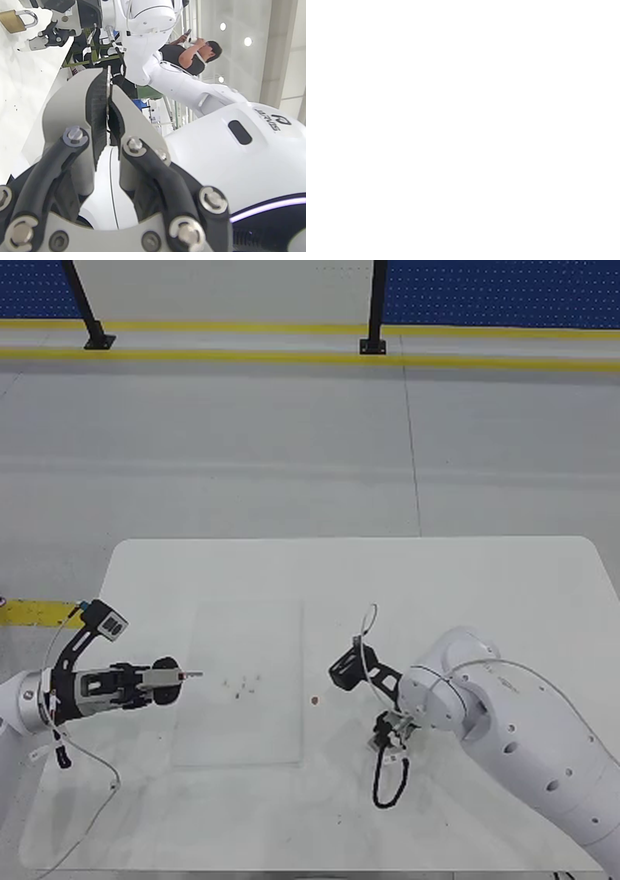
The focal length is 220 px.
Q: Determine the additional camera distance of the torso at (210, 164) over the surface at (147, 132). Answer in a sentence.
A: The torso at (210, 164) is farther by 33.8 cm.
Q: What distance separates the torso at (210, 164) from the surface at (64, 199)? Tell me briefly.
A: Best guess: 38.5 cm.
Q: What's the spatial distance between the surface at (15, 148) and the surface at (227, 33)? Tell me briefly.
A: roughly 576.2 cm
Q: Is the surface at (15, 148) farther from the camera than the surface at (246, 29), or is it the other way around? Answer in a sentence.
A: The surface at (246, 29) is further away.
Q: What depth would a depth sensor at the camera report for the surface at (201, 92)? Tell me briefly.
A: Depth: 63.1 cm.
